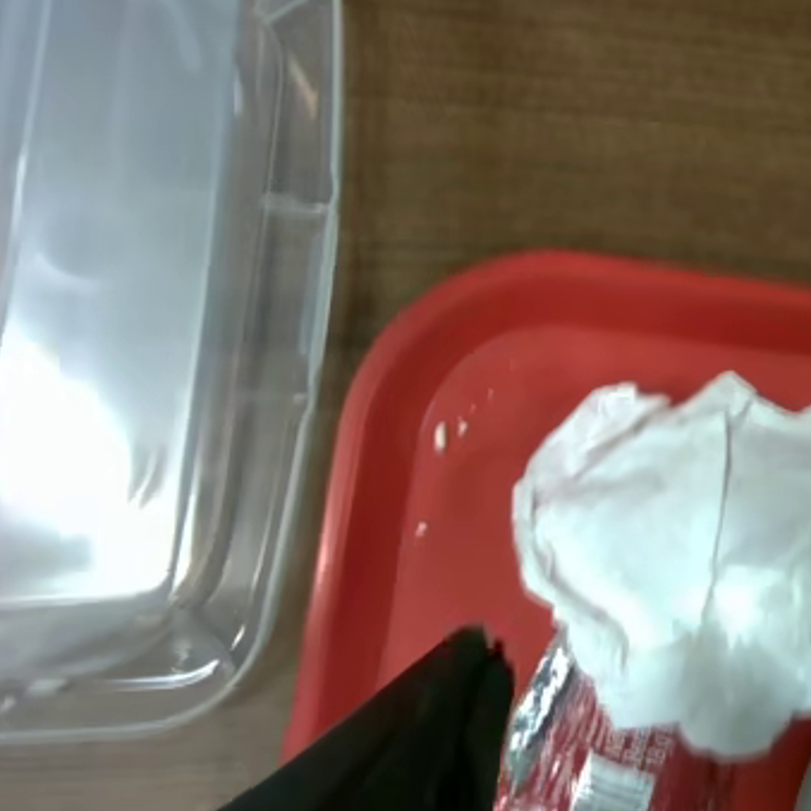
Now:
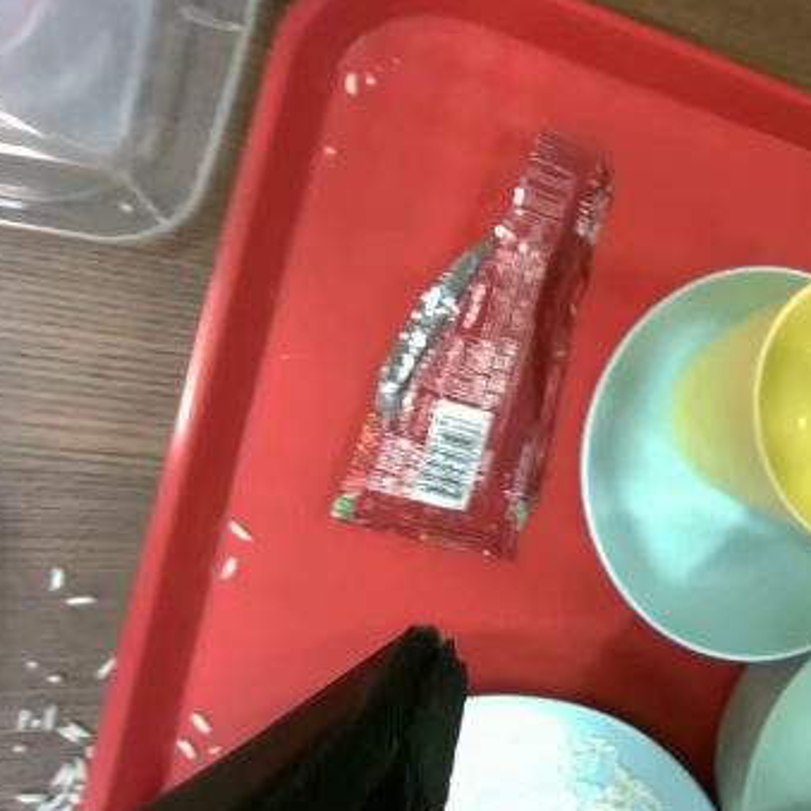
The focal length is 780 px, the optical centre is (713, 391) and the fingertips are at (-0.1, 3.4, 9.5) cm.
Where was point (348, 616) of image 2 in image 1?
out of view
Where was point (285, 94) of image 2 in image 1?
[361, 466]
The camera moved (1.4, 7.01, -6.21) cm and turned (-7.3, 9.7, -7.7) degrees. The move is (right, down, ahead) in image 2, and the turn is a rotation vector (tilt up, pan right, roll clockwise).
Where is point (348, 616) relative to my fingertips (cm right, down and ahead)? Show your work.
Match in image 1: out of view, so can't triangulate
Depth ≈ 23.3 cm
Right of the camera = (x − centre x) × depth ÷ focal length = (348 − 713) × 23.3 ÷ 780 = -10.9 cm
Down from the camera = (y − centre y) × depth ÷ focal length = (616 − 391) × 23.3 ÷ 780 = 6.7 cm
From the fingertips = (right, down, depth) − fingertips = (-10.9, 6.7, 23.3) − (-0.1, 3.4, 9.5) = (-10.8, 3.3, 13.8) cm
Between the fingers? no
